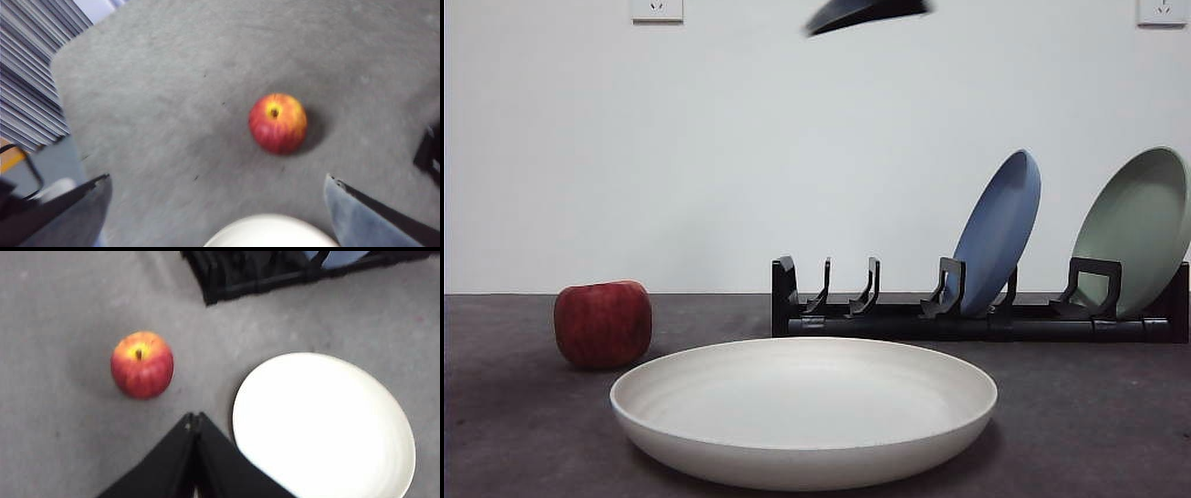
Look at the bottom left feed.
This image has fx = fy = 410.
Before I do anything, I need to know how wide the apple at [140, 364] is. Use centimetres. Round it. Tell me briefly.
The breadth of the apple at [140, 364] is about 7 centimetres.
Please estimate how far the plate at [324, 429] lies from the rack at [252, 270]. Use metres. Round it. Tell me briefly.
The distance of the plate at [324, 429] from the rack at [252, 270] is about 0.25 metres.
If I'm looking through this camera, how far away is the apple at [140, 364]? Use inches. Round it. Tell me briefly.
In this image, the depth of the apple at [140, 364] is roughly 18 inches.
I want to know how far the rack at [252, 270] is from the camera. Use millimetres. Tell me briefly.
Seen from the camera, the rack at [252, 270] lies at a depth of 605 millimetres.
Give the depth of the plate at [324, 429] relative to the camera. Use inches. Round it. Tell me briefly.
From the viewpoint of this photo, the plate at [324, 429] is 19 inches away.
